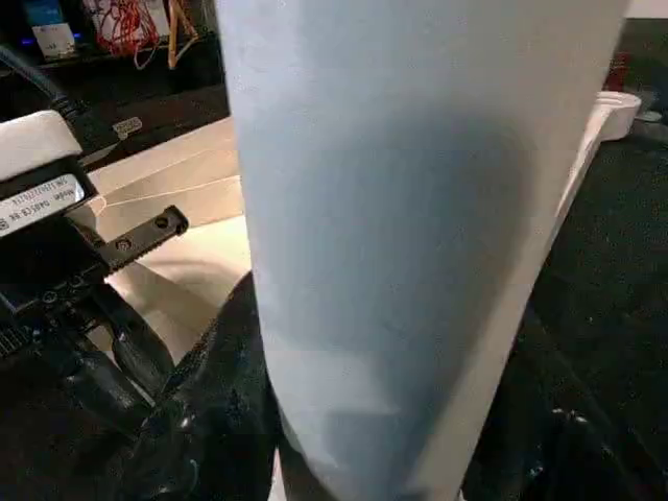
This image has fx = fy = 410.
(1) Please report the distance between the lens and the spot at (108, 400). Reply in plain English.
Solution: It's 15.6cm away.
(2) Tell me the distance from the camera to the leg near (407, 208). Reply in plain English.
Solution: Looks like 4.9cm.
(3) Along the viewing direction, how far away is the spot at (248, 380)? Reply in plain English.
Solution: 6.6cm from the camera.
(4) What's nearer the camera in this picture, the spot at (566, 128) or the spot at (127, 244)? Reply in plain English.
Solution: It looks like the spot at (566, 128) is nearer.
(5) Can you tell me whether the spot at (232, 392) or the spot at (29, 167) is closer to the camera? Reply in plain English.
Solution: The spot at (232, 392) is the nearer one.
